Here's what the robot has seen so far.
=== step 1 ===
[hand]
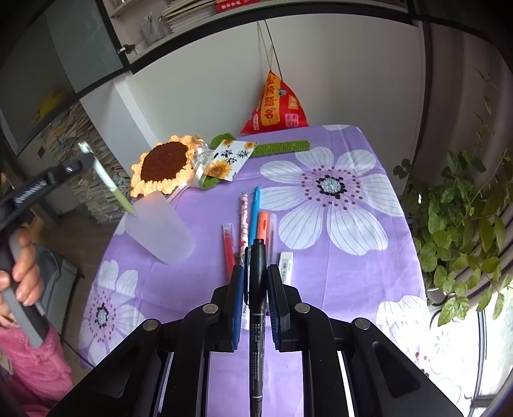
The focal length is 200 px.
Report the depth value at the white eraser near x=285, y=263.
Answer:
~0.238 metres
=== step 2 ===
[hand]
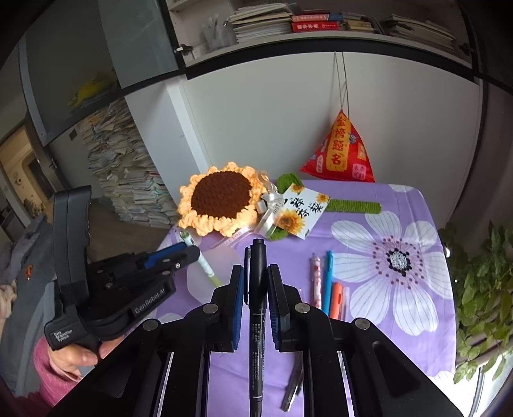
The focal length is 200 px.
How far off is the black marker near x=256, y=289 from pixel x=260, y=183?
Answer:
~0.308 metres
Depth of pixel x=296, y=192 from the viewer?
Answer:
~0.389 metres
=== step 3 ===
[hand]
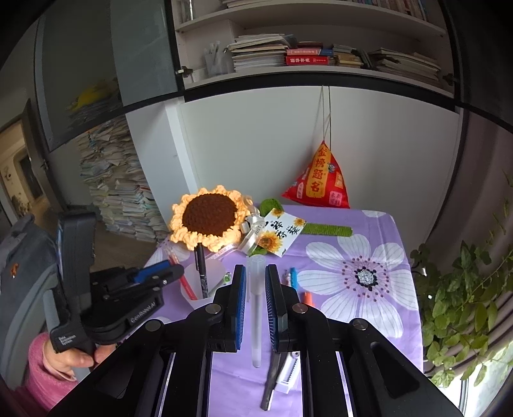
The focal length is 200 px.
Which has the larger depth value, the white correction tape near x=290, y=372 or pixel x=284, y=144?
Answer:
Pixel x=284, y=144
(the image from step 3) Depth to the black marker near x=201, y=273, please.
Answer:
~0.277 metres
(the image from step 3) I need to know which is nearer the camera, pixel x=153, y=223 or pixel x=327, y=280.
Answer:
Pixel x=327, y=280
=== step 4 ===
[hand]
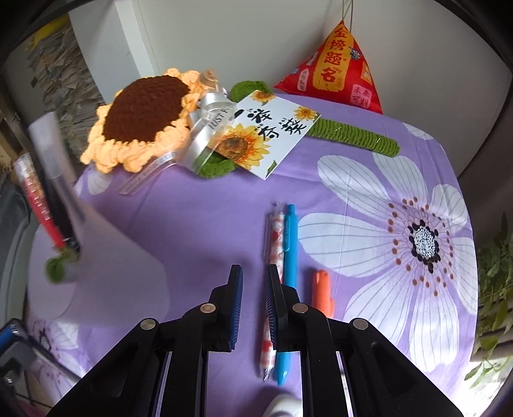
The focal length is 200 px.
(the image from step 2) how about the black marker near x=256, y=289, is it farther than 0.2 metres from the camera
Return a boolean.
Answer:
False
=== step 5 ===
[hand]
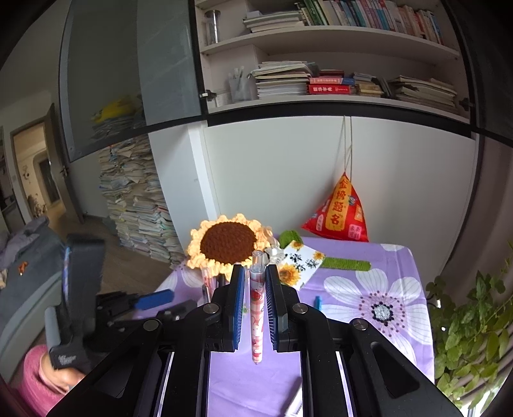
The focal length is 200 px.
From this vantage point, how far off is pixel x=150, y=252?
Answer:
~1.333 metres
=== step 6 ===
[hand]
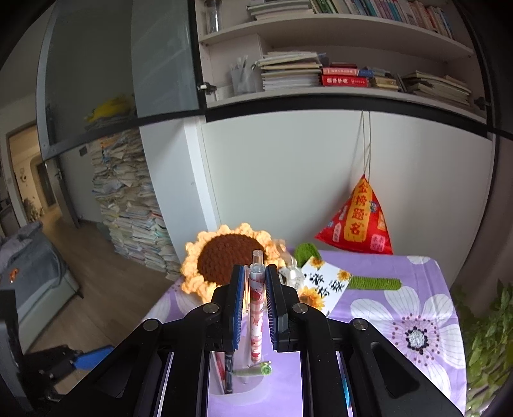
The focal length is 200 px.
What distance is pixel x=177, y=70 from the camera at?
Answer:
~0.494 metres
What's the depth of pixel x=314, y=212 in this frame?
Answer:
~0.612 metres
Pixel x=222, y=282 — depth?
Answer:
~0.322 metres
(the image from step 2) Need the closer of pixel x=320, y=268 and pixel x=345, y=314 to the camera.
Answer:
Pixel x=345, y=314
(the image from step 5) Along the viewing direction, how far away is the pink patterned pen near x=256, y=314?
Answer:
~0.133 metres
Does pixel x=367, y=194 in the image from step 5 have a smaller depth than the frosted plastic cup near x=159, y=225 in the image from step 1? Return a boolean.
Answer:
False
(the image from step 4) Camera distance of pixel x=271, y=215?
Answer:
~0.170 metres
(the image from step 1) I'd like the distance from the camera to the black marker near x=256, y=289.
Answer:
~0.113 metres
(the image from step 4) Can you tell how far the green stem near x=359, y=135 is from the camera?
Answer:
~0.189 metres
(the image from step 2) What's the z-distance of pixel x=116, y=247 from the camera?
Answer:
~1.292 metres
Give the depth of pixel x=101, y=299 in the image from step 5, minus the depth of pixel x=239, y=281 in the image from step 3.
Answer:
0.061 metres
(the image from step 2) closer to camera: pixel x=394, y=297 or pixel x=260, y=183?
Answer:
Pixel x=394, y=297
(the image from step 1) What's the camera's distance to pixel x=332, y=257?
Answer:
~0.235 metres
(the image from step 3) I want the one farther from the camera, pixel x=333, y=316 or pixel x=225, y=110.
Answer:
Pixel x=225, y=110
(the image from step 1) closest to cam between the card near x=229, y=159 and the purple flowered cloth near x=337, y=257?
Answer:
The purple flowered cloth
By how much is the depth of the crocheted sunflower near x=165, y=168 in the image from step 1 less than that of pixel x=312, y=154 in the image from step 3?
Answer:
0.239 metres
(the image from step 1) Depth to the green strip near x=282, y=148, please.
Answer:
~0.382 metres
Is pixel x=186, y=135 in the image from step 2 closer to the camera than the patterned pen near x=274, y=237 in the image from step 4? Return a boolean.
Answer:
False
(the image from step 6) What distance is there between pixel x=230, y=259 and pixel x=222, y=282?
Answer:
~0.042 metres
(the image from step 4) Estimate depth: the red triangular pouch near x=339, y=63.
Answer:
~0.241 metres
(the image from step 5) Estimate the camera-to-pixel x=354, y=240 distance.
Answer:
~0.492 metres
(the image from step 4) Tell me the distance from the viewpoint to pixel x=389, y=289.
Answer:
~0.129 metres
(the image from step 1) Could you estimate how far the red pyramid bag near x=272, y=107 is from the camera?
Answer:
~0.471 metres
